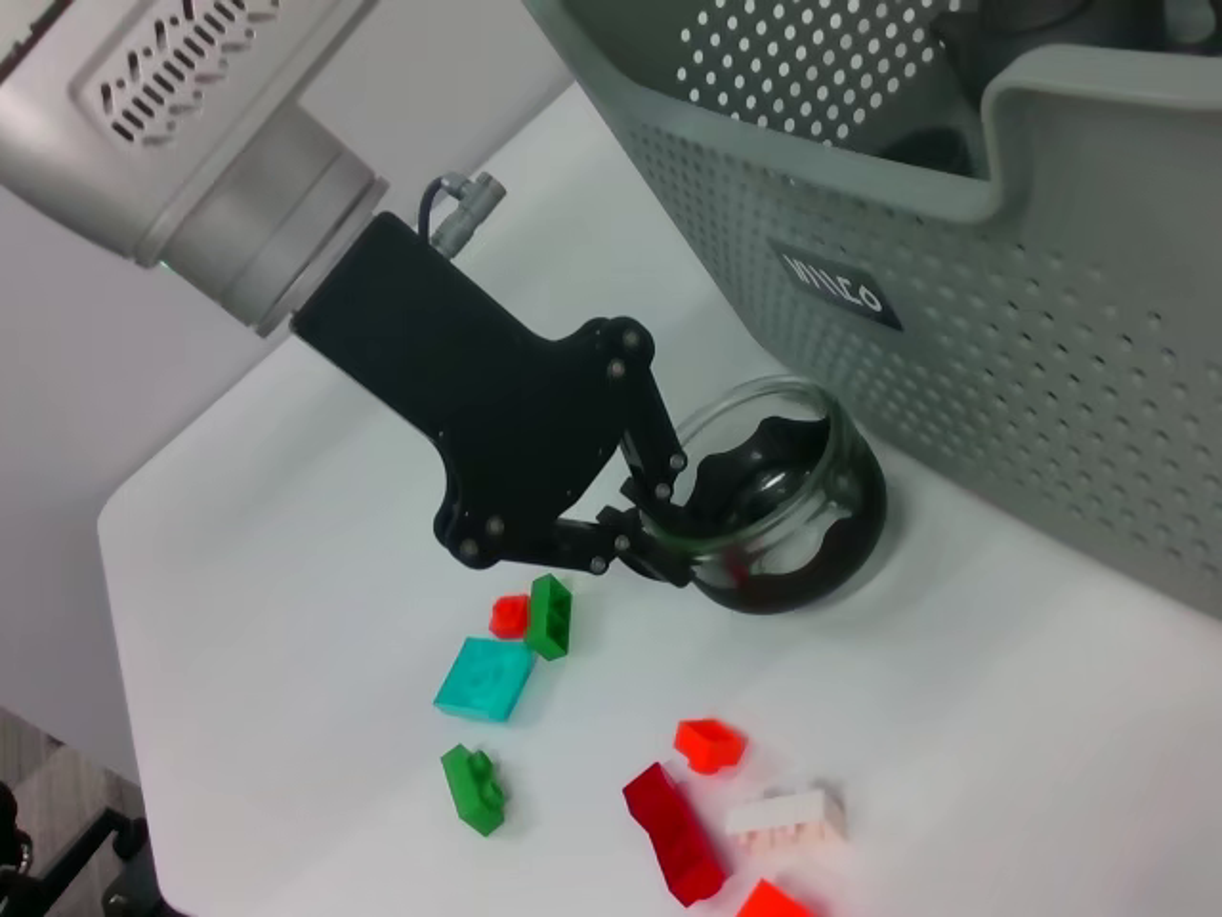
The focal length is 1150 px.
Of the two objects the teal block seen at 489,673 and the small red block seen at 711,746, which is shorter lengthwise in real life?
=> small red block
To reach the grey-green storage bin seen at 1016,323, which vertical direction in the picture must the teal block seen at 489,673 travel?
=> up
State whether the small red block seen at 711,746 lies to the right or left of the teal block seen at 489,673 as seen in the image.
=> right
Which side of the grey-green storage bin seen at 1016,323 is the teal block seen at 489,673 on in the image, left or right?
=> left
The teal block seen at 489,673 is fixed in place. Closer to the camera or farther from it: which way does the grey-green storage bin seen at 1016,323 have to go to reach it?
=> farther
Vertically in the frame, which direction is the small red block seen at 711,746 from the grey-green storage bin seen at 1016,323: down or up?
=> down
